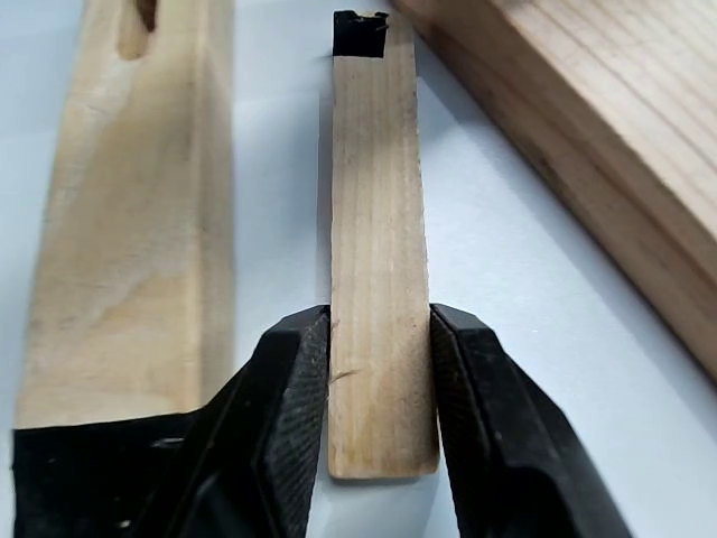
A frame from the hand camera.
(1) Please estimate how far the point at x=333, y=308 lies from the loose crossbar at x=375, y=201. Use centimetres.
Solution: 3.5 cm.
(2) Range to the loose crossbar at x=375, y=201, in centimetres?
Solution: 10.2 cm.
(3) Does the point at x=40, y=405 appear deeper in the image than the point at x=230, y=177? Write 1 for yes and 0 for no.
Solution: 0
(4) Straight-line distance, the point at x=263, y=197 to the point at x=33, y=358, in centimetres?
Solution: 7.4 cm.
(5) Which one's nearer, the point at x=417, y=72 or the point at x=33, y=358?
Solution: The point at x=33, y=358.
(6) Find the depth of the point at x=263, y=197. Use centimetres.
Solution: 11.7 cm.
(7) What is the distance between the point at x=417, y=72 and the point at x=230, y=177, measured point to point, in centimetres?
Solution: 8.4 cm.
